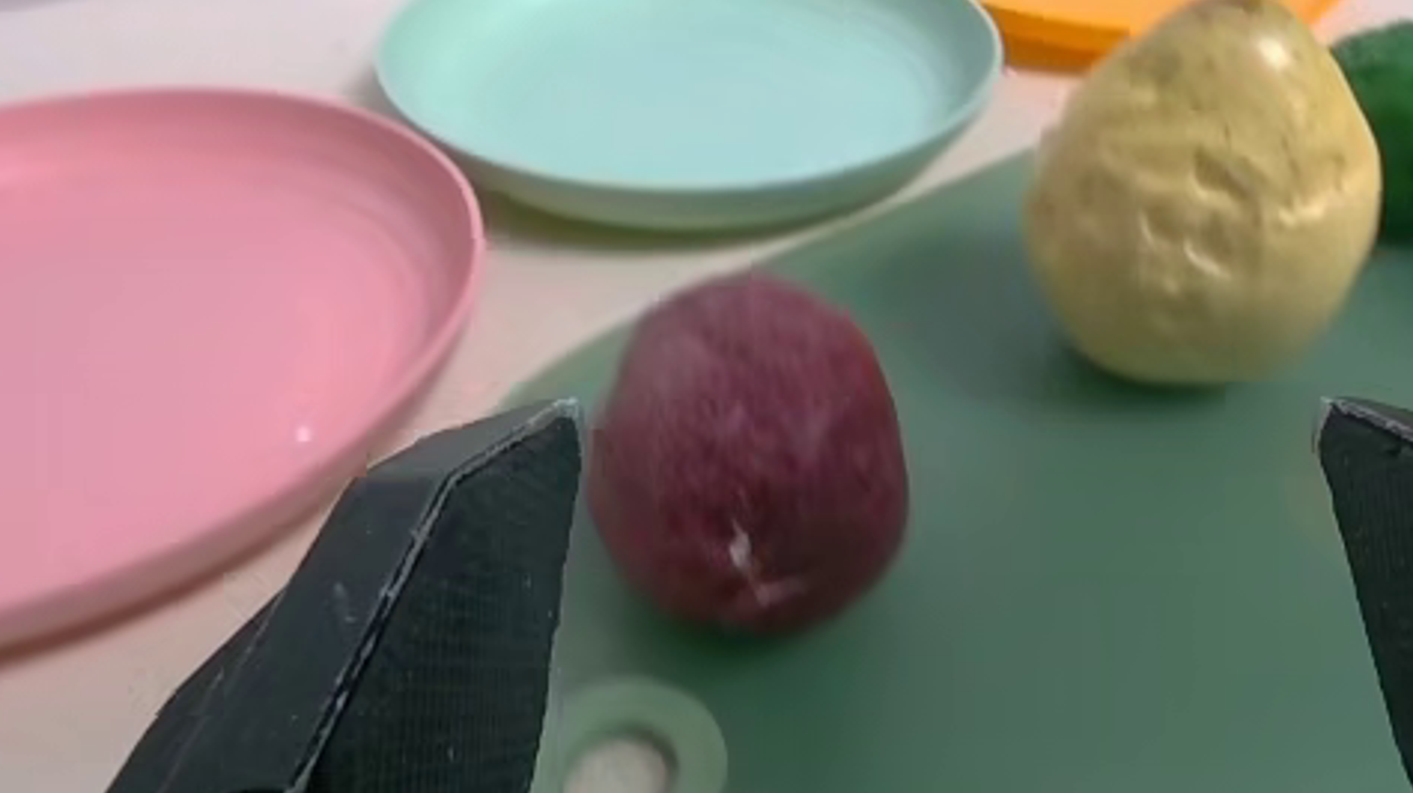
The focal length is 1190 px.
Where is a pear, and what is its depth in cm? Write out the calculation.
Position in the image: (1205, 192)
Edge pixels: (1062, 321), (1345, 87)
Size in the image = sqrt((1345 - 1062)^2 + (321 - 87)^2) = 367 px
True size ≈ 7.3 cm
Depth = focal length * true size / size in the image = 1190 * 7.3 / 367 = 23.7 cm
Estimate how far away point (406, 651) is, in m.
0.066
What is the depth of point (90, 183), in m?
0.319
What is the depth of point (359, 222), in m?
0.310
